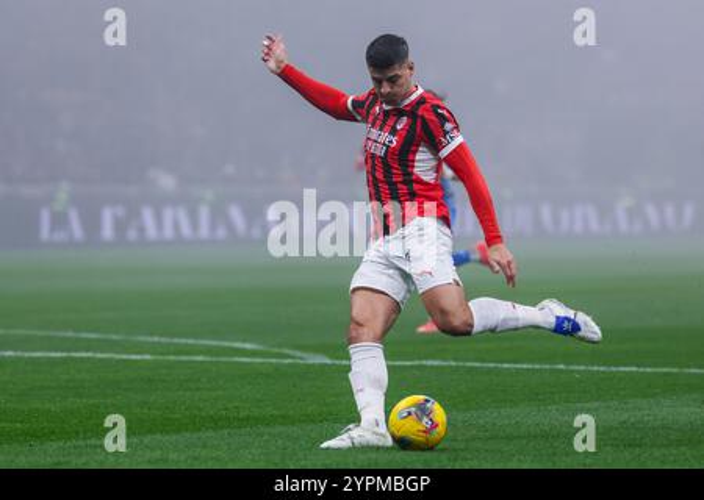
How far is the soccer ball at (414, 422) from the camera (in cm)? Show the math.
Endpoints: (387, 422), (447, 422)
Actual size: about 27.6 cm
Size in pixels = 447 - 387 = 60 px
Focal length: about 3320 px
Distance = focal length * actual size / size in pixels = 3320 * 27.6 / 60 = 1527.2 cm
